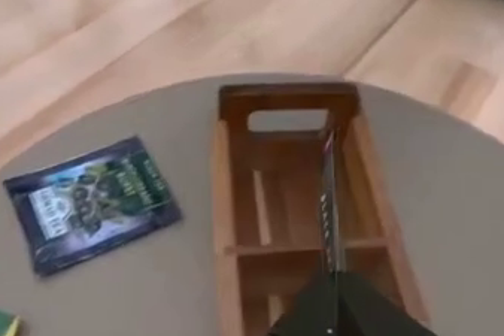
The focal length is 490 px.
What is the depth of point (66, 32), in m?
0.351
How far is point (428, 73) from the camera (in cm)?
35.1
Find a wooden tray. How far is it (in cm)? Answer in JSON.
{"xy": [266, 163], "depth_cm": 26.2}
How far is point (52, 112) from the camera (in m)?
0.302
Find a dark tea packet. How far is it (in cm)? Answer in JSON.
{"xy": [93, 202], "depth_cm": 25.5}
